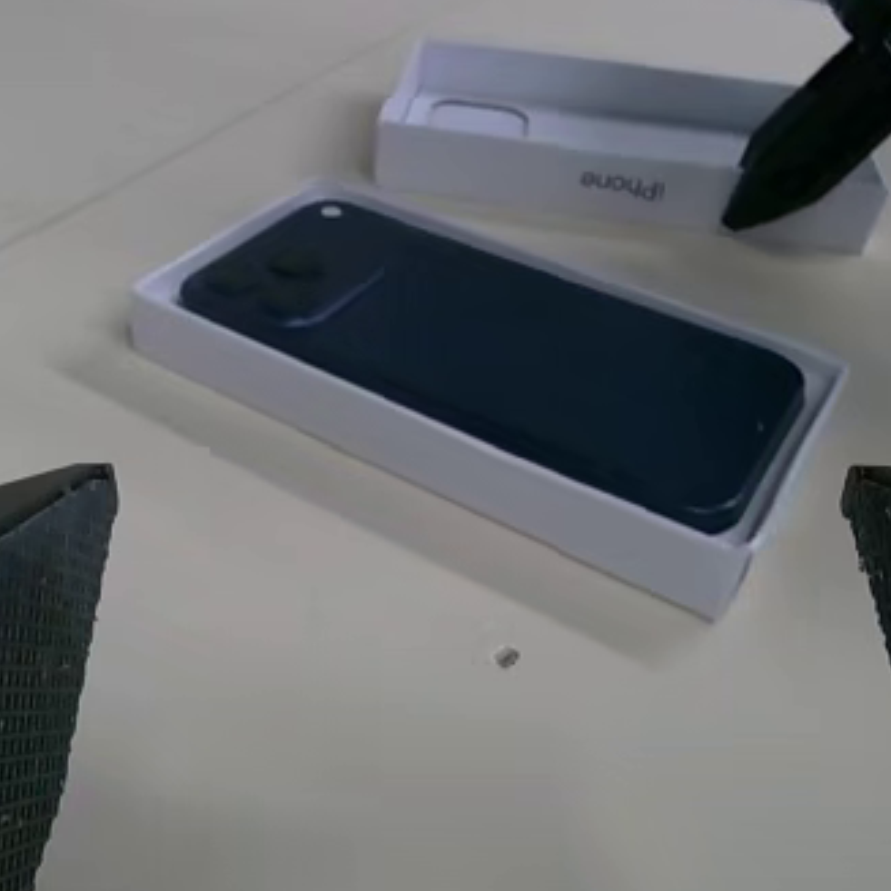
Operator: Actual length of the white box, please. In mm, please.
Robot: 170 millimeters
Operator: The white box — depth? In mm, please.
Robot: 269 millimeters
